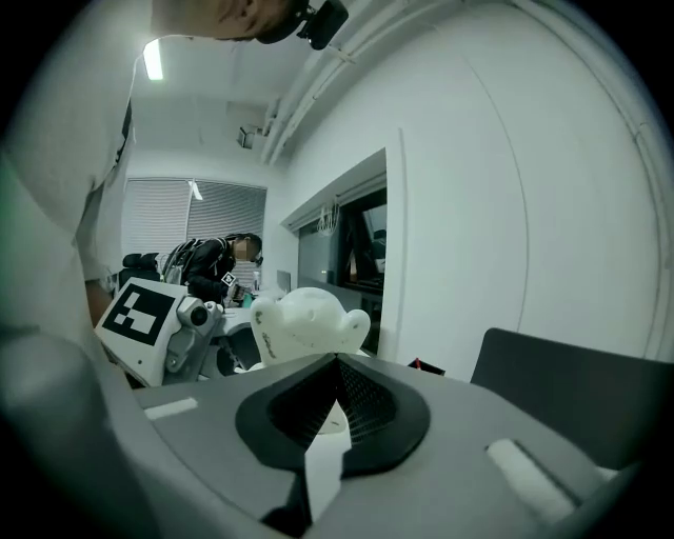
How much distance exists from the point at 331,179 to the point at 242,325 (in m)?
1.252

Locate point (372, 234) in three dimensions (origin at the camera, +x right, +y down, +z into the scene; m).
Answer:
(0.300, -0.311, 1.369)

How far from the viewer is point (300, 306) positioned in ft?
0.350

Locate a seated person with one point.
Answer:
(216,263)

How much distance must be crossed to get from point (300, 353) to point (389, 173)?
0.859m

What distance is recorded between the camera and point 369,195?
110.6 cm

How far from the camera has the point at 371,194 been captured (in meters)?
1.084

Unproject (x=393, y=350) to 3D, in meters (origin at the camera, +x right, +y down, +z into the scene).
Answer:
(0.263, 0.385, 0.692)

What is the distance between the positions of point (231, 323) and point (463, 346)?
684 millimetres

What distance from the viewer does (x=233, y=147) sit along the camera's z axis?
171.5 cm

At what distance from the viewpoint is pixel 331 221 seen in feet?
4.834

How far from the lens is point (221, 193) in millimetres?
1784

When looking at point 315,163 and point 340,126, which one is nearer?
point 340,126

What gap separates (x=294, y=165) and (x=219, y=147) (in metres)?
1.174

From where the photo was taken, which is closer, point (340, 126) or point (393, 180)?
point (393, 180)

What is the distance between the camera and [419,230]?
2.013 ft

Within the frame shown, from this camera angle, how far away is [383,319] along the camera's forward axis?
2.448 ft

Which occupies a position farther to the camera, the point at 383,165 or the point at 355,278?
the point at 355,278
